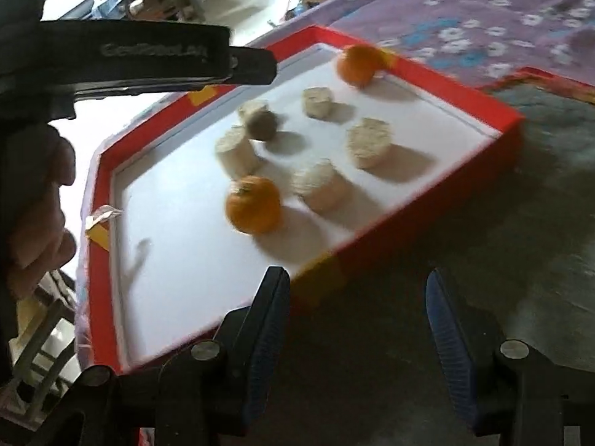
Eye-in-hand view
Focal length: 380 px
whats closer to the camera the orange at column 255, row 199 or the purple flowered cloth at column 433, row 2 orange
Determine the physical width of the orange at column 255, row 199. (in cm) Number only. 3.2
